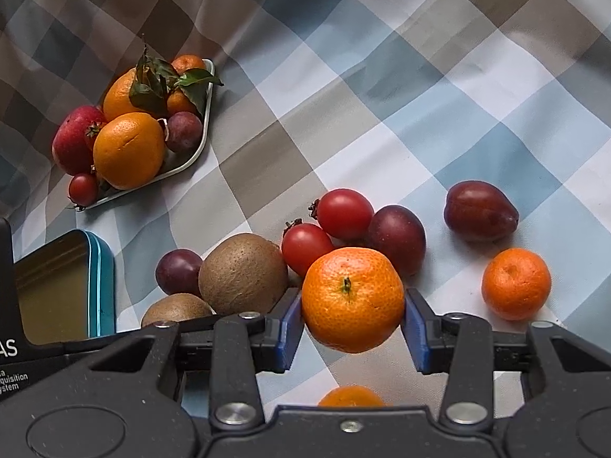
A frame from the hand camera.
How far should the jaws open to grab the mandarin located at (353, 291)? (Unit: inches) Roughly 1.3 inches.
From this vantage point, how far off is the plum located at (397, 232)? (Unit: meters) Roughly 0.218 meters.
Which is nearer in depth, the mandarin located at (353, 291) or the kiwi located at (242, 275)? The mandarin.
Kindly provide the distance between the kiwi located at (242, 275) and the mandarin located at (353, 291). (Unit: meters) Roughly 0.125 meters.
